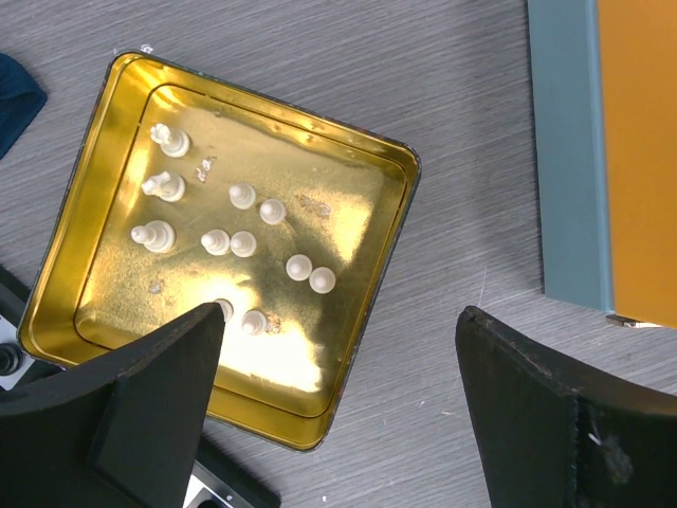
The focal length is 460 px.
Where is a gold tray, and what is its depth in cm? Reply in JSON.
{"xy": [111, 290], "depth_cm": 28.4}
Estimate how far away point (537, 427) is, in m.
0.09
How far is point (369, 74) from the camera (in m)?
0.29
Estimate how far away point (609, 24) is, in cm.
19.7
